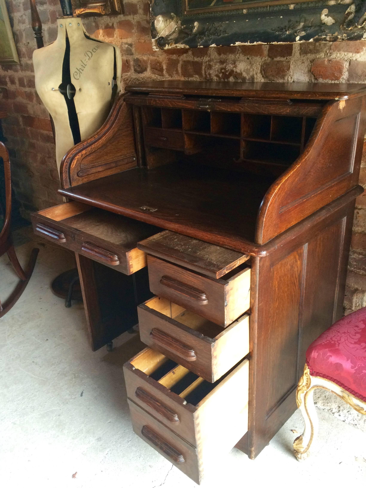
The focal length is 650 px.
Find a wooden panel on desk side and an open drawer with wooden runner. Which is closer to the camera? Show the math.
Wooden panel on desk side: pixel (294, 314), depth ≈ 222.4 cm
Open drawer with wooden runner: pixel (186, 410), depth ≈ 197.9 cm
Comparison: 197.9 < 222.4
Closer: open drawer with wooden runner
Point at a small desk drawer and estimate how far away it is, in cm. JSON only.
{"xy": [94, 234], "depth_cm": 234.9}
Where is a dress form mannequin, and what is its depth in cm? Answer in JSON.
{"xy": [77, 82], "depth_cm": 260.9}
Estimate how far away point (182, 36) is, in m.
2.613
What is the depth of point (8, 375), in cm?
273.6
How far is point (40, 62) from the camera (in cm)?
259.4
